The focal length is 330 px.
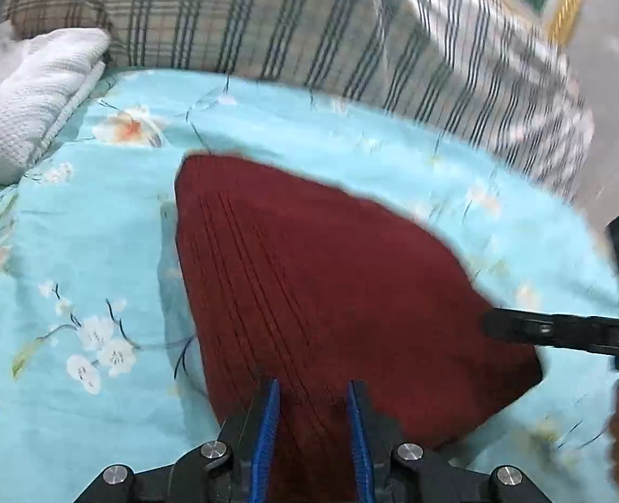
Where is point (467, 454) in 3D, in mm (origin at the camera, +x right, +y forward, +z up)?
(108, 175, -133)

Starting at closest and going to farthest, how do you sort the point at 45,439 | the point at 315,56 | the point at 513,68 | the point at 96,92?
the point at 45,439 → the point at 96,92 → the point at 315,56 → the point at 513,68

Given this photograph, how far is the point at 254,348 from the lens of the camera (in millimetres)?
137

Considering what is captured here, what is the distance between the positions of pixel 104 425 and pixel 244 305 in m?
0.097

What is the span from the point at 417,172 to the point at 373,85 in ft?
0.608

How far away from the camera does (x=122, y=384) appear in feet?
0.484

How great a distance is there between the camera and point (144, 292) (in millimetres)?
201

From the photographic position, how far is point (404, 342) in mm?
167

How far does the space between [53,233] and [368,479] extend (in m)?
0.262

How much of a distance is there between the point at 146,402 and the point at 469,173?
2.131 feet

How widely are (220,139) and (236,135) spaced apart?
0.027m

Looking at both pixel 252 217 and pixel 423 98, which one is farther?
pixel 423 98

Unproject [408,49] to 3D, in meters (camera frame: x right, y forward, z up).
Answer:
(0.176, 0.514, 0.380)

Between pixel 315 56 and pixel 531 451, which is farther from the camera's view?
pixel 315 56

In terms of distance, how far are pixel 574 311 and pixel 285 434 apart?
0.474m

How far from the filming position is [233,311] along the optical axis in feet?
0.490

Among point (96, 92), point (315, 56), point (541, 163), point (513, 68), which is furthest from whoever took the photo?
point (541, 163)

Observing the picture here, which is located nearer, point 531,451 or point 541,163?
point 531,451

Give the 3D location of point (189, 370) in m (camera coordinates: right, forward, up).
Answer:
(-0.068, 0.170, -0.065)

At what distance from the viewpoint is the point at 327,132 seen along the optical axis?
1.618 ft

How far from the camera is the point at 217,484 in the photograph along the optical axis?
0.062 meters

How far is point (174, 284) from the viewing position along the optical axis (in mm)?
217

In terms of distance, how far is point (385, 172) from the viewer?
48.4 cm
